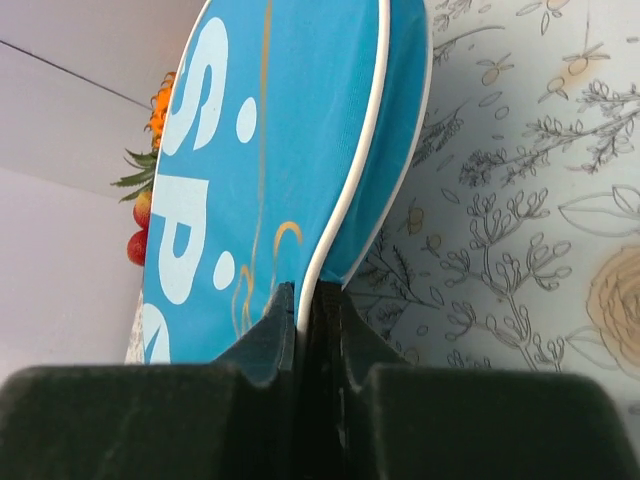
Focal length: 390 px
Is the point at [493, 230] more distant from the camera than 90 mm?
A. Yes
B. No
A
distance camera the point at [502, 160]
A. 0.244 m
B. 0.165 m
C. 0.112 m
B
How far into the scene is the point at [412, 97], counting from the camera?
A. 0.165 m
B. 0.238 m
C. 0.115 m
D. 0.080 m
C
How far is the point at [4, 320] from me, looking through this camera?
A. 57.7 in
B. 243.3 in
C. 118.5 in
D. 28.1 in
D
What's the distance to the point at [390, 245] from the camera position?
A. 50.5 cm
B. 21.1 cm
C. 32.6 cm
B
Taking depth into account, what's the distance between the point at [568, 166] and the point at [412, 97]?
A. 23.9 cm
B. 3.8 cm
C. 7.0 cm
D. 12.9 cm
C
